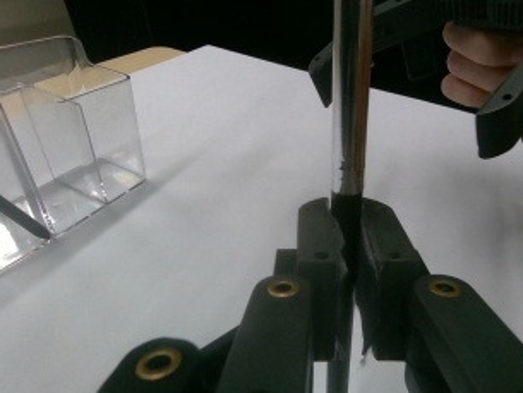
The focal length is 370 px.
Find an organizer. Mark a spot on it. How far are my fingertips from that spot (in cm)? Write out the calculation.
Where the fingertips would meet: at (341, 227), depth ≈ 11.2 cm
Organizer: at (43, 160), depth ≈ 21.4 cm
Ahead = object depth - fingertip depth = 21.4 - 11.2 = 10.2 cm
Right of the fingertips ≈ -16.4 cm
Down from the fingertips ≈ -3.3 cm
Total distance = sqrt(ahead^2 + right^2 + down^2) = sqrt(10.2^2 + (-16.4)^2 + (-3.3)^2) = 19.6 cm
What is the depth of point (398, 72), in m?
0.91
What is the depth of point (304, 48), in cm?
103.6
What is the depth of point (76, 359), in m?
0.18
